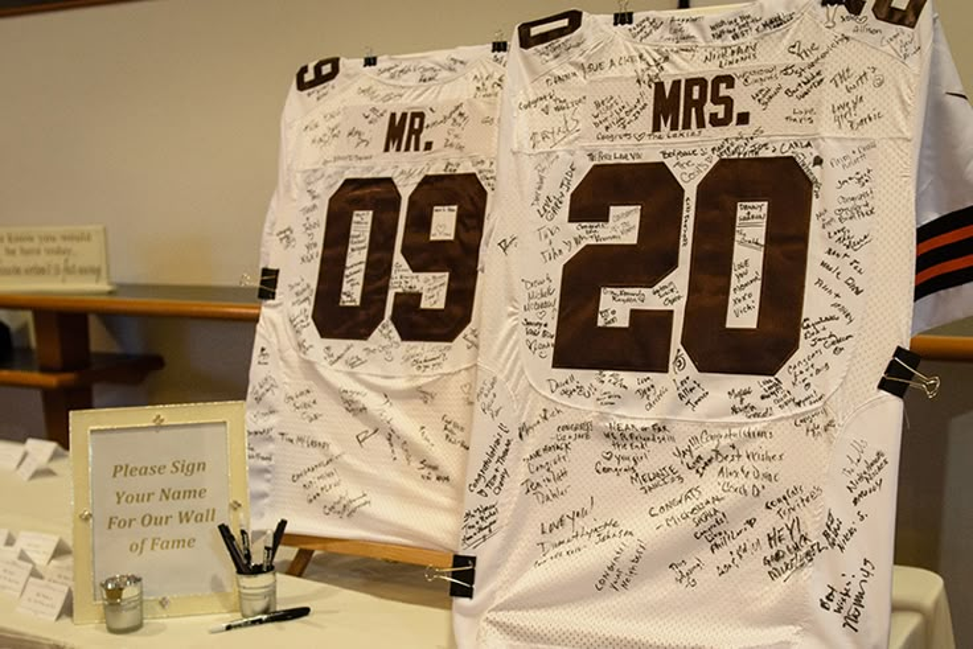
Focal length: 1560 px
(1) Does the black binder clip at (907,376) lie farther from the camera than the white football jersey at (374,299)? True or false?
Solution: False
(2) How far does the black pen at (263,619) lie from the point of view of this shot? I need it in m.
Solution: Approximately 1.962 m
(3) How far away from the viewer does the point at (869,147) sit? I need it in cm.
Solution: Approximately 181.9 cm
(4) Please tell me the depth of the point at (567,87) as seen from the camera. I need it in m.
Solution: Approximately 1.988 m
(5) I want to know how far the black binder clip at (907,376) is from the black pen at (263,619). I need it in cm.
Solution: Approximately 84.2 cm
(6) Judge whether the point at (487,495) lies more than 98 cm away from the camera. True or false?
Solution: True
